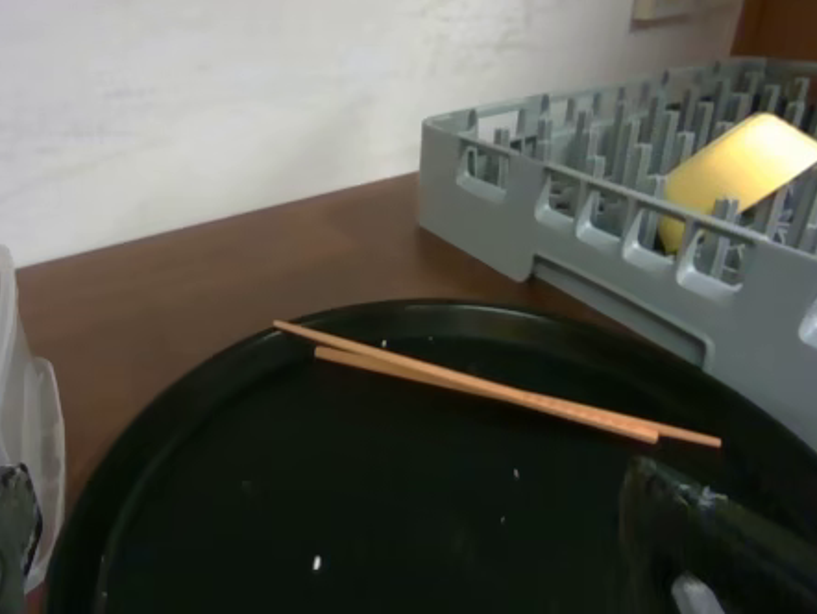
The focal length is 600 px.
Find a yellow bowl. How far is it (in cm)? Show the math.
Position in the image: (740, 167)
Edges: (721, 137), (764, 197)
Span in the image = √((764 - 721)² + (197 - 137)²) = 74 px
Actual span ≈ 5.1 cm
Distance = focal length × actual span / span in the image = 600 × 5.1 / 74 = 41.4 cm
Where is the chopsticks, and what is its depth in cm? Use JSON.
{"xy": [499, 383], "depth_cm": 37.8}
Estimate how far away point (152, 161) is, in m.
0.592
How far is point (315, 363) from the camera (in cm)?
40.5
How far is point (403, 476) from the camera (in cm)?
31.9
